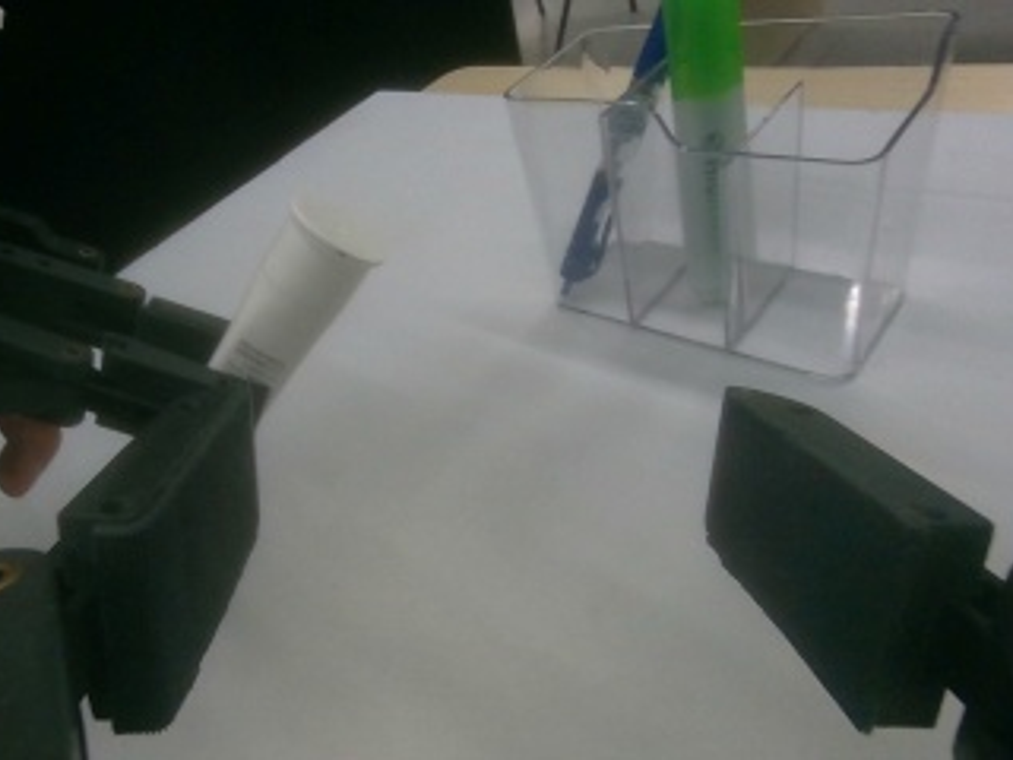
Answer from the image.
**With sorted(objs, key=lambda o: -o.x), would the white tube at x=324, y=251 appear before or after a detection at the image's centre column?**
after

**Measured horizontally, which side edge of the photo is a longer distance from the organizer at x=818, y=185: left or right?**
left

